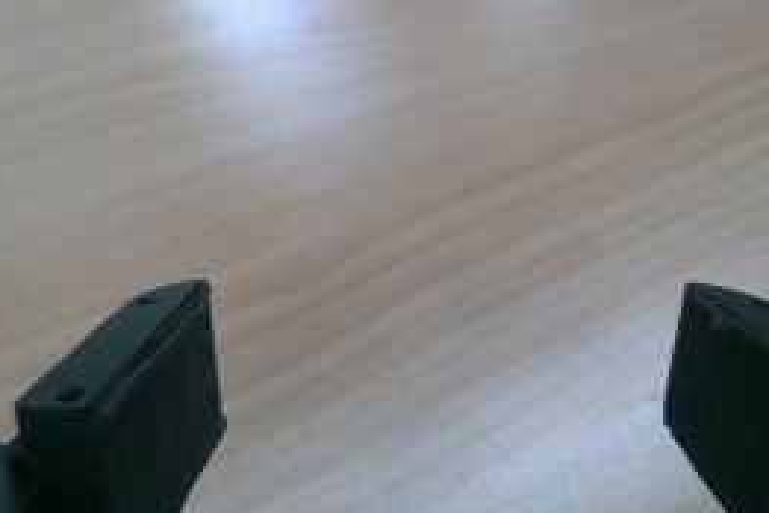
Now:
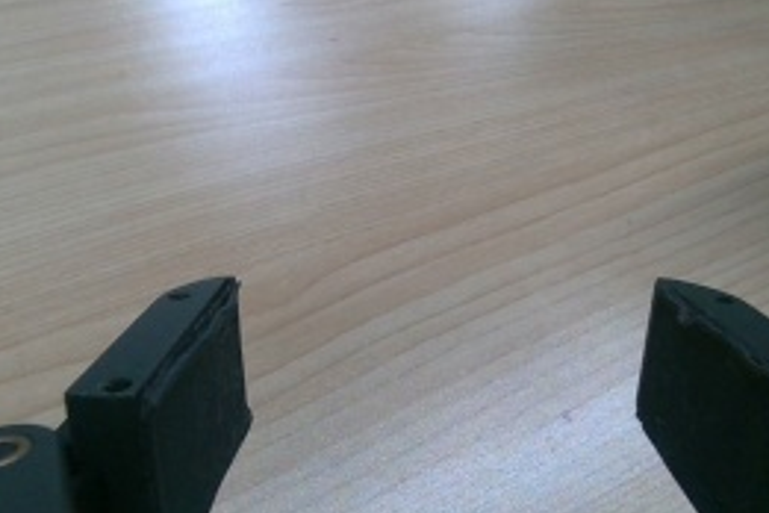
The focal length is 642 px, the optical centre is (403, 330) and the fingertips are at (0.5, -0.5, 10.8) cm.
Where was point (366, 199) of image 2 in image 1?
[407, 158]
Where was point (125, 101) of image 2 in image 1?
[143, 69]
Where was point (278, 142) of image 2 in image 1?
[307, 103]
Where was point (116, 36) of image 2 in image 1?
[133, 3]
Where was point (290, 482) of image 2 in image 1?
[329, 483]
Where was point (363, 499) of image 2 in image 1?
[418, 503]
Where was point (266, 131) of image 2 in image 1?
[294, 91]
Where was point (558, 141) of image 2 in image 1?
[624, 79]
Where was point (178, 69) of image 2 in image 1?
[198, 31]
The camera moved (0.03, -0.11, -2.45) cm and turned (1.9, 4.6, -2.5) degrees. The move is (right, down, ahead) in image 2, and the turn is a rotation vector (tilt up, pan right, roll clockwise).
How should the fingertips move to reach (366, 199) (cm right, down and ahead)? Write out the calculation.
Same point in image 1: (407, 158)
Lens distortion: small
Without the rotation = (407, 158) rotated by (-1.9, -4.6, 2.5) degrees = (363, 179)
Parallax in y = 179 - 199 = -20 px
Pixels from centre = 179 - 330 = -151 px
Depth = (focal length * move down - pixels from centre * move ahead) / parallax = (642 * (-0.11) - (-151) * (-2.45)) / (-20) = (-70.62 - 369.95) / (-20) = -440.57 / (-20) = 22.0 cm
Right of the camera = (x - centre x) * depth / focal length = (366 - 403) * 22.0 / 642 = -1.3 cm
Down from the camera = (y - centre y) * depth / focal length = (199 - 330) * 22.0 / 642 = -4.5 cm
From the fingertips = (right, down, depth) - fingertips = (-1.3, -4.5, 22.0) - (0.5, -0.5, 10.8) = (-1.8, -4.0, 11.2) cm
Is that point where the fingertips would close? no
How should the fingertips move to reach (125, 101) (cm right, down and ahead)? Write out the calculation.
Same point in image 1: (143, 69)
Lens distortion: small
Without the rotation = (143, 69) rotated by (-1.9, -4.6, 2.5) degrees = (97, 72)
Parallax in y = 72 - 101 = -29 px
Pixels from centre = 72 - 330 = -258 px
Depth = (focal length * move down - pixels from centre * move ahead) / parallax = (642 * (-0.11) - (-258) * (-2.45)) / (-29) = (-70.62 - 632.1) / (-29) = -702.72 / (-29) = 24.2 cm
Right of the camera = (x - centre x) * depth / focal length = (125 - 403) * 24.2 / 642 = -10.5 cm
Down from the camera = (y - centre y) * depth / focal length = (101 - 330) * 24.2 / 642 = -8.6 cm
From the fingertips = (right, down, depth) - fingertips = (-10.5, -8.6, 24.2) - (0.5, -0.5, 10.8) = (-11.0, -8.1, 13.4) cm
Is that point where the fingertips would close? no
